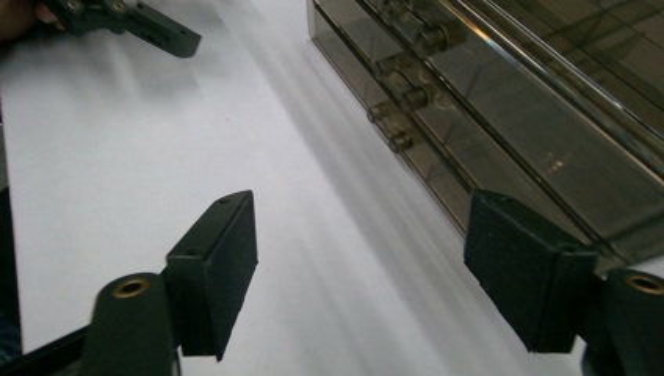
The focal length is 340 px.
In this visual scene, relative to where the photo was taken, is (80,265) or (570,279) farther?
(80,265)

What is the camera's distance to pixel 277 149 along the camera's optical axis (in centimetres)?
21.9

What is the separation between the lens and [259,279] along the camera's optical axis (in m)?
0.18

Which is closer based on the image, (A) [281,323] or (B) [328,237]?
(A) [281,323]

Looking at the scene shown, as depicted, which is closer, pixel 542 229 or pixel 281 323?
pixel 542 229

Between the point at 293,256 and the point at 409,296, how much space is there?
0.211 feet

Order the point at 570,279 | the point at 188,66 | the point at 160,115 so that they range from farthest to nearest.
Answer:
the point at 188,66
the point at 160,115
the point at 570,279

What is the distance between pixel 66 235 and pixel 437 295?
208 mm

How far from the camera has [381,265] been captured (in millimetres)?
182

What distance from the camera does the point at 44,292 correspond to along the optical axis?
0.584 ft

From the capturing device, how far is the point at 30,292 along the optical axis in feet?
0.58

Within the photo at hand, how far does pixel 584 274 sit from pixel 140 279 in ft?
0.28

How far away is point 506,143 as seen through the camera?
5.23 inches

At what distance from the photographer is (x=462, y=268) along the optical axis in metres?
0.18

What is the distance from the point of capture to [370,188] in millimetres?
204

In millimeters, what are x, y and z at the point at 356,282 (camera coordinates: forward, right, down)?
(178, 13, 50)

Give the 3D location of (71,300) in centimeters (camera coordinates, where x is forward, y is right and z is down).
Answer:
(17.6, -13.5, 5.8)

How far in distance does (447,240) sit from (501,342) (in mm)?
55

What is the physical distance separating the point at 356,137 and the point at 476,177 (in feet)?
0.29

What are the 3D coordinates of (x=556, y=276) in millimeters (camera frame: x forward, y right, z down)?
(65, 44, 17)

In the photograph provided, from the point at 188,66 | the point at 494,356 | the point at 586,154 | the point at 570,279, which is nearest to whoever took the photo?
the point at 570,279

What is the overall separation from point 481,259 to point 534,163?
0.06m

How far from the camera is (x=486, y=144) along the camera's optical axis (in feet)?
0.47
